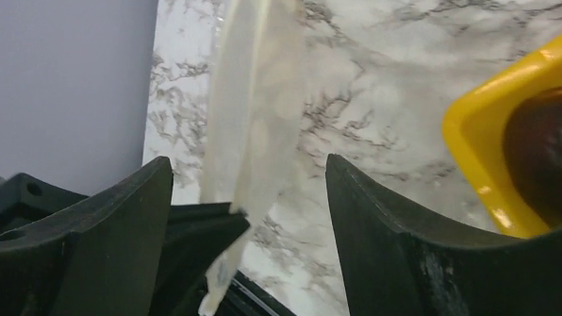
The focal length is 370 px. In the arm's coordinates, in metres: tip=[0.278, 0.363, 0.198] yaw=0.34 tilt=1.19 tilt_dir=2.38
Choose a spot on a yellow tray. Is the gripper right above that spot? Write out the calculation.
Yellow tray: at (474, 121)
Where the gripper would land: (440, 158)
Offset right in the image ≈ 0.045 m
Offset up in the image ≈ 0.021 m
Image right, in the arm's axes = (cos(yaw), sin(yaw)) = (cos(0.34), sin(0.34)) = (0.943, 0.333)
Image up, in the arm's axes = (-sin(yaw), cos(yaw)) = (-0.333, 0.943)
Move = offset right · image right + offset up · image up = 0.045 · (0.943, 0.333) + 0.021 · (-0.333, 0.943) = (0.035, 0.035) m
New position = tip + move = (0.278, 0.363) + (0.035, 0.035) = (0.313, 0.398) m
Length of the move = √(0.035² + 0.035²) = 0.049 m
Lined up (within 0.02 m)? 0.049 ≥ 0.02, so no
